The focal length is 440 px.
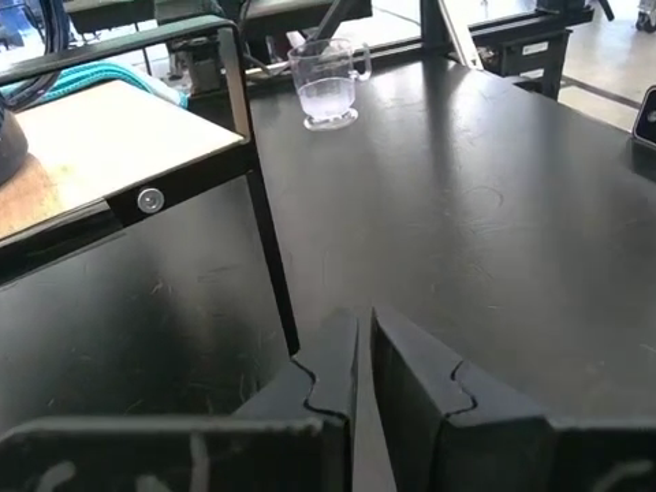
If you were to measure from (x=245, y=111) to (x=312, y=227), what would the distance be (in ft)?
0.725

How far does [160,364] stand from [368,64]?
555mm

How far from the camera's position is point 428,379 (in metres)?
0.068

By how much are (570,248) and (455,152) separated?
0.164 meters

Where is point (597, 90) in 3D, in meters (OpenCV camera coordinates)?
(1.394, -0.801, 2.287)

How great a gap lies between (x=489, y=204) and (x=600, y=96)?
242.0cm

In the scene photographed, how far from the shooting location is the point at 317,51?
54.6cm

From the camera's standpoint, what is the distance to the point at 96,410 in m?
0.238

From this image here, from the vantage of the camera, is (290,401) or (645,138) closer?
(290,401)

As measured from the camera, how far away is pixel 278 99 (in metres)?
0.627

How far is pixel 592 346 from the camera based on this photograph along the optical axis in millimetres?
227

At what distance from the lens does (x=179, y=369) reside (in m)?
0.254

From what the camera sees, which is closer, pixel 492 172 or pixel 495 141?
pixel 492 172

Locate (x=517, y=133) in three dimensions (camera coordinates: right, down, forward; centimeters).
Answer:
(18.5, -11.0, 43.4)

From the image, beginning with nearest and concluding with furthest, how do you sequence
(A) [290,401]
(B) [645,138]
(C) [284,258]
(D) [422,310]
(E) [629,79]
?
(A) [290,401] < (D) [422,310] < (C) [284,258] < (B) [645,138] < (E) [629,79]

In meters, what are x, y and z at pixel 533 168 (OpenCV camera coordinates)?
(0.175, -0.066, 0.377)

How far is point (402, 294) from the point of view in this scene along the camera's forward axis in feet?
0.911

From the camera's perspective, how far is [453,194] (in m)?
0.362

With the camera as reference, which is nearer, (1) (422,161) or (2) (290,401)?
(2) (290,401)

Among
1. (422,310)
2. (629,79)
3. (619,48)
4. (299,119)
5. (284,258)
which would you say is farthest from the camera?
(619,48)

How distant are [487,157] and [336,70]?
0.215 m

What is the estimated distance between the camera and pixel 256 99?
25.30 inches

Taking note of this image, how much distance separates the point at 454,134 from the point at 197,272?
0.953 ft
